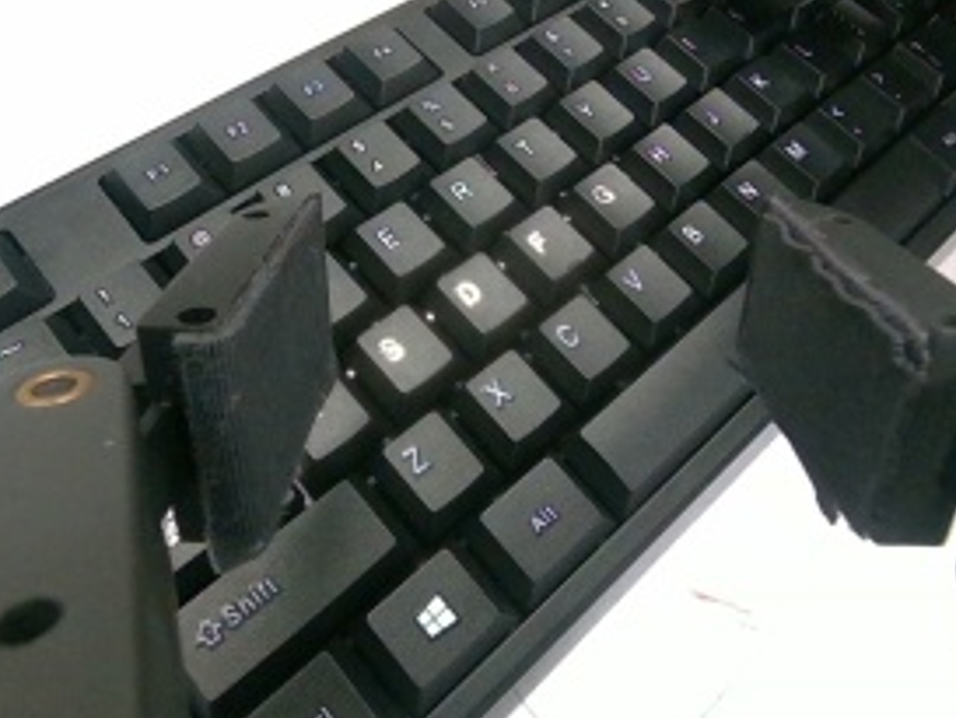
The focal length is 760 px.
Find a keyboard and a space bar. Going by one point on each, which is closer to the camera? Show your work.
Keyboard: pixel (544, 131), depth ≈ 16.6 cm
Space bar: pixel (670, 411), depth ≈ 14.1 cm
Depths: 14.1 < 16.6
Closer: space bar
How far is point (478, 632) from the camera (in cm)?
11.9
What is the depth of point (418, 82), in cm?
17.2
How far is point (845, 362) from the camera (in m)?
0.08
